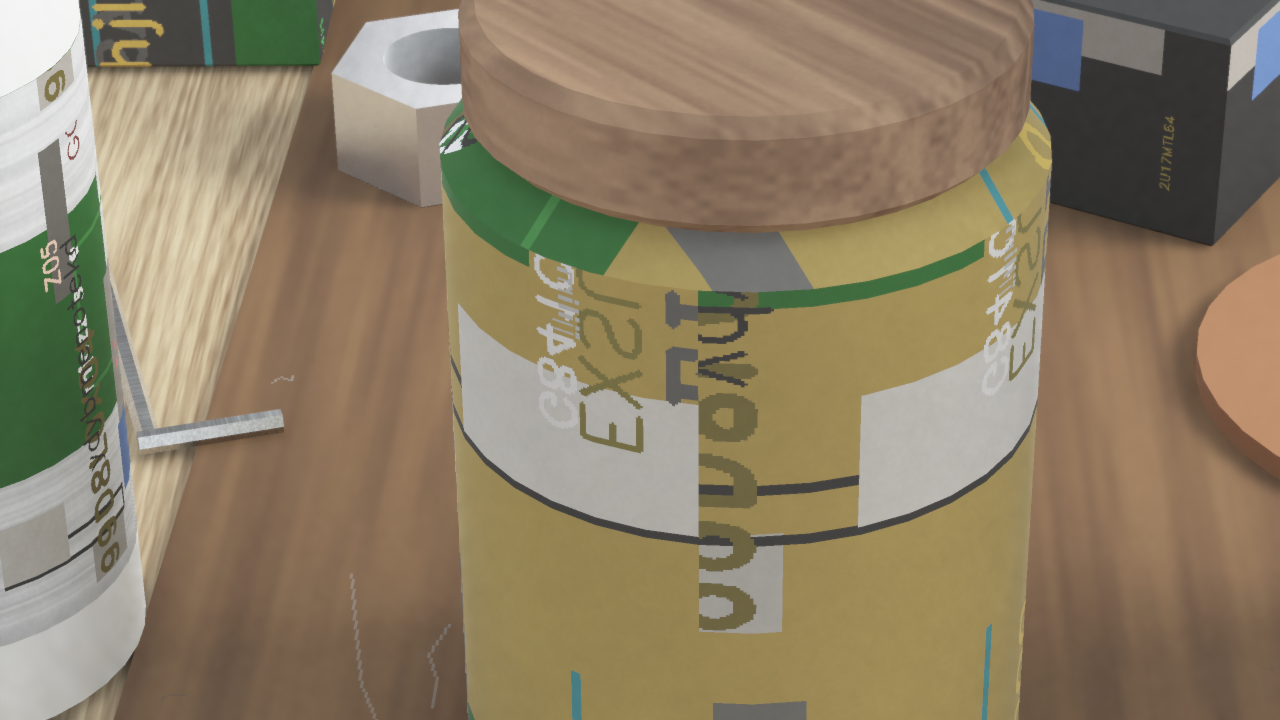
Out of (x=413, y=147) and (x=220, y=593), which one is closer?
(x=220, y=593)

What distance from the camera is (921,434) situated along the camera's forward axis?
0.389 meters

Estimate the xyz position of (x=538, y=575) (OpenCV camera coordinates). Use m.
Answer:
(-0.013, 0.027, 0.405)

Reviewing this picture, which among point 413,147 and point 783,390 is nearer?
point 783,390

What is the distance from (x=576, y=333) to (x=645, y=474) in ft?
0.064

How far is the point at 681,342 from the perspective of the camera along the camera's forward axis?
0.377 m

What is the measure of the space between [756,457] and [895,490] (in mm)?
19

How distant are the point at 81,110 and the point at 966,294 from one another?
0.418ft

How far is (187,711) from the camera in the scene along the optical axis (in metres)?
0.464

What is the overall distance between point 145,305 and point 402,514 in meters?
0.085

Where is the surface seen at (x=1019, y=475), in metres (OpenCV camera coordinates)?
(0.048, 0.015, 0.412)

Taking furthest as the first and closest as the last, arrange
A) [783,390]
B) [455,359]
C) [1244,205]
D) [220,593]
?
[1244,205] > [220,593] > [455,359] > [783,390]

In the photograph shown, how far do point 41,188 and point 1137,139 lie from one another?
22.3 cm

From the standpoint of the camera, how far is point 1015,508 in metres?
0.413

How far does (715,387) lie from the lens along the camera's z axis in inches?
14.92

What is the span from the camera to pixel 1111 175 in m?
0.581

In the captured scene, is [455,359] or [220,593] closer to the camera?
[455,359]

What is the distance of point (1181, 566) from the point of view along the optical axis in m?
0.492

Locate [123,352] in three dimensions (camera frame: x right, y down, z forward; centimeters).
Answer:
(-8.7, -0.1, 54.4)

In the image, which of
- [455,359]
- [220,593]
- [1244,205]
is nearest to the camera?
[455,359]

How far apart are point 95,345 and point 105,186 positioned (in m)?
0.162

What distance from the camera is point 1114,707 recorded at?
46.2 cm

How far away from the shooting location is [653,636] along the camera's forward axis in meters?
0.400
